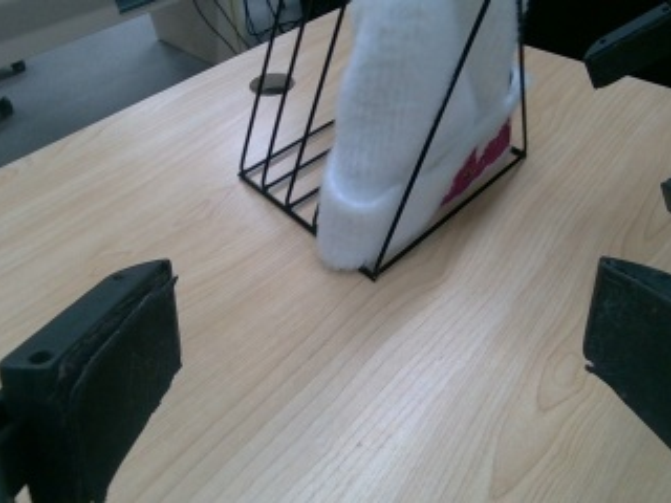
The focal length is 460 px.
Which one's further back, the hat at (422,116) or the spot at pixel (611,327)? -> The hat at (422,116)
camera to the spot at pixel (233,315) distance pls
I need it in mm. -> 298 millimetres
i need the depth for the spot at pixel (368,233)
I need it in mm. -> 286 millimetres
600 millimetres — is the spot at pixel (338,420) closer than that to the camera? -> Yep
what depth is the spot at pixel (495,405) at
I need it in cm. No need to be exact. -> 25 centimetres
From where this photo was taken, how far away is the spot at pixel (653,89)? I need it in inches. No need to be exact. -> 18 inches
